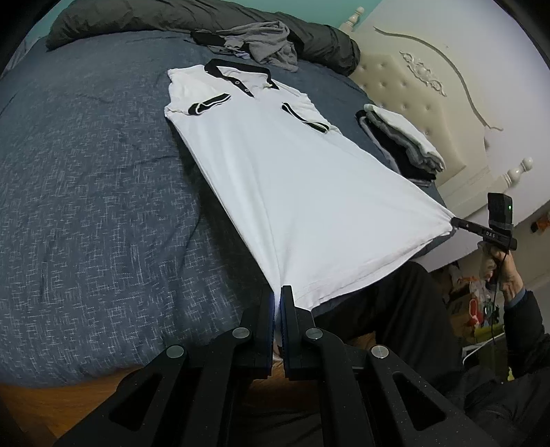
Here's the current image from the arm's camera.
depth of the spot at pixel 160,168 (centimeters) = 30
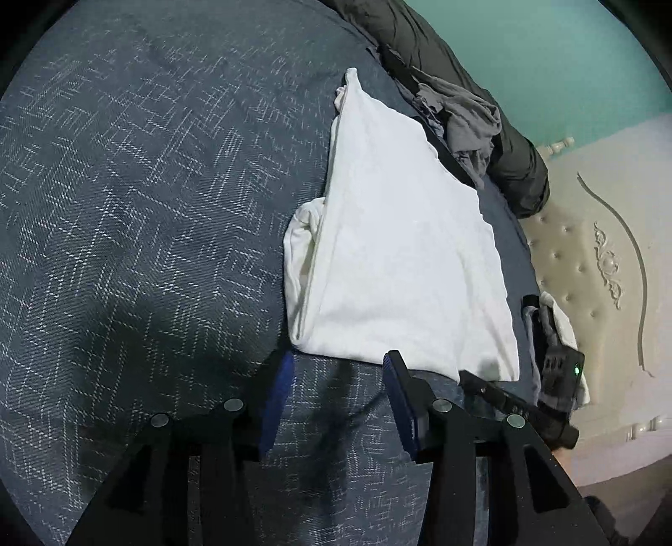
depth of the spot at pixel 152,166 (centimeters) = 9
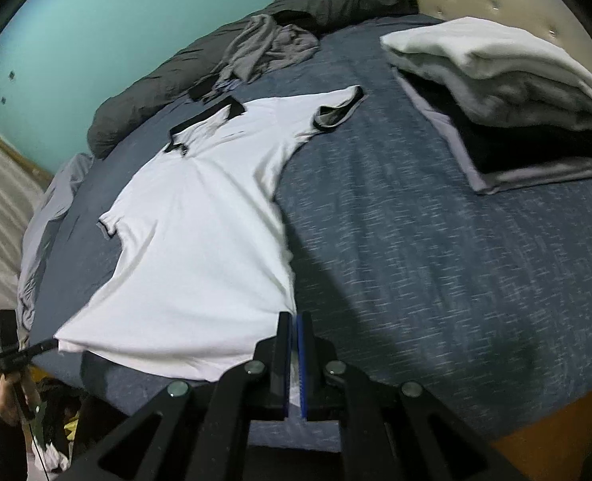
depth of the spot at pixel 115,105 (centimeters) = 88
